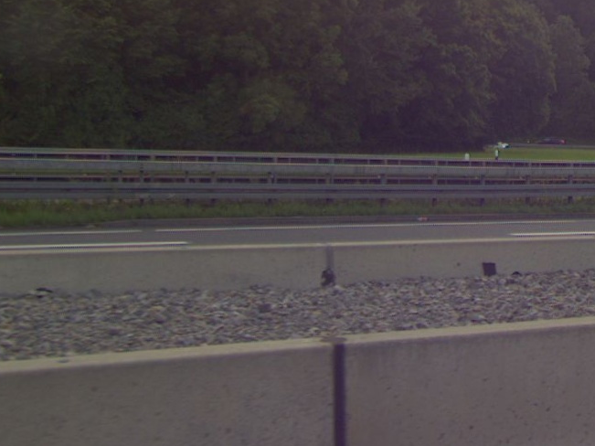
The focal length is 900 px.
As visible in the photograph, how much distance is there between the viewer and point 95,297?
5044 mm

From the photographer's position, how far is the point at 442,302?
16.2 ft

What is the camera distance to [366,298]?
16.8ft

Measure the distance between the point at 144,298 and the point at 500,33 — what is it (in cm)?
6956

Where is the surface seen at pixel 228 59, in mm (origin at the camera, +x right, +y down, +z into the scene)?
(-4205, -10054, 59674)

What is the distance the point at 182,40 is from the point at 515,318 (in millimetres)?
54416

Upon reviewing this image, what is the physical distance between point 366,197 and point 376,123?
41207mm

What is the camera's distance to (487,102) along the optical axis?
2818 inches

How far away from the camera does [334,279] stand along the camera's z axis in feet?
19.3

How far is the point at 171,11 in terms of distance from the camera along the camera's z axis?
49324 millimetres

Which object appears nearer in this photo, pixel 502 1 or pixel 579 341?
pixel 579 341

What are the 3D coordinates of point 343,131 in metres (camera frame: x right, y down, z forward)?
(2.82, -5.34, 55.16)

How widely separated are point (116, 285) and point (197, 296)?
58 cm

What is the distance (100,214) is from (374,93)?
4670 cm

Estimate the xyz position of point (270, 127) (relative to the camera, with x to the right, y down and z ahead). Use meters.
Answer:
(-1.37, -5.08, 51.33)

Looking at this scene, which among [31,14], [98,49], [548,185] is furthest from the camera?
[98,49]

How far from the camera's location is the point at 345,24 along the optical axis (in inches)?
2046

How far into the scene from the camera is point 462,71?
5827cm

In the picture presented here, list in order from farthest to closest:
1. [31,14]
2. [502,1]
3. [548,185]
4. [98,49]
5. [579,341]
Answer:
[502,1] → [98,49] → [31,14] → [548,185] → [579,341]

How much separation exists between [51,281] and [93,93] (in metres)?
41.6

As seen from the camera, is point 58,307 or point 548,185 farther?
point 548,185

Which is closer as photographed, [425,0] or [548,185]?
[548,185]

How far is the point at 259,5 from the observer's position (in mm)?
48205
